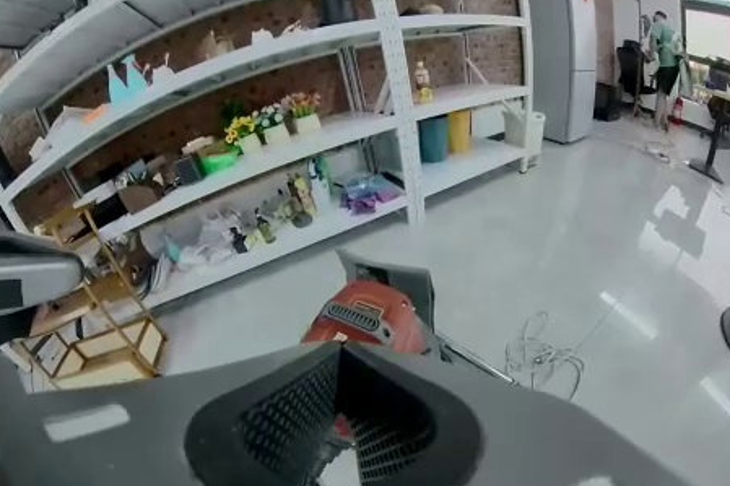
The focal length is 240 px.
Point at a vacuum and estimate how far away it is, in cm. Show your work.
Location: (374, 309)
Edge pixels: (320, 309), (419, 319)
Size in the image = √((419 − 320)² + (319 − 309)²) = 100 px
Actual size ≈ 18.2 cm
Distance = focal length × actual size / size in the image = 240 × 18.2 / 100 = 43.7 cm
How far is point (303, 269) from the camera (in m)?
1.256
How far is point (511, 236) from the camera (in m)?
1.070
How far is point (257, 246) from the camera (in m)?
1.201
